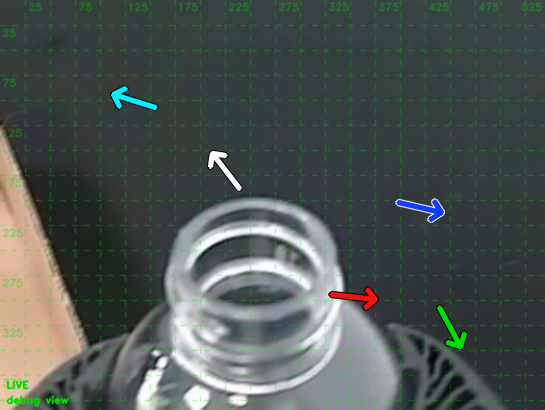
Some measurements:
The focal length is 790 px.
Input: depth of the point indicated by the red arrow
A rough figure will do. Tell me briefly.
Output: 29 centimeters or so.
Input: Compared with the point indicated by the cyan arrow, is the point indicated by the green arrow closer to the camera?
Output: Yes.
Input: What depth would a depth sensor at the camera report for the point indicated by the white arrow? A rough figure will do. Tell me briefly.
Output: The camera is 32 centimeters from the point indicated by the white arrow.
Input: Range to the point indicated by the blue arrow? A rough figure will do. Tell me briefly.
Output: Estimated at 31 centimeters.
